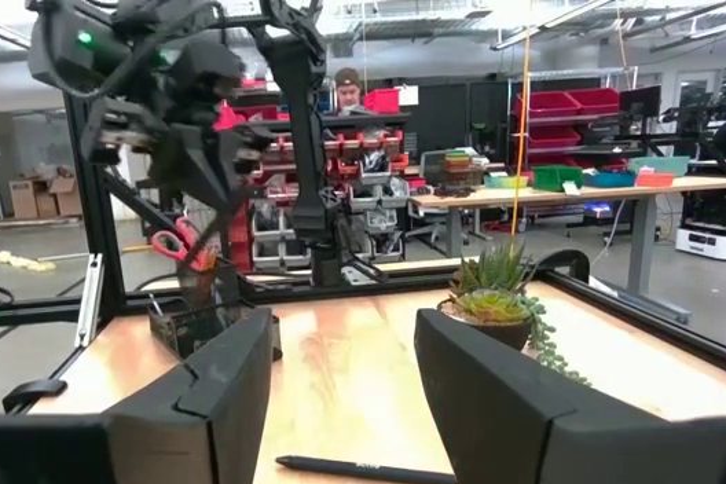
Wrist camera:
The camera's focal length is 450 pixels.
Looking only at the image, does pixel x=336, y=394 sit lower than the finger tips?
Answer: yes
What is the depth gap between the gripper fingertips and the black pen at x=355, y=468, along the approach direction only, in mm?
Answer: 167 millimetres
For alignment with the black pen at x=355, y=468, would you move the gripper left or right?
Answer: right
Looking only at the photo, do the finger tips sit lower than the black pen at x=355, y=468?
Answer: no
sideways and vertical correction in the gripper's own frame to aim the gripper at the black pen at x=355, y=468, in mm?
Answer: 32 millimetres to the right / 224 millimetres down
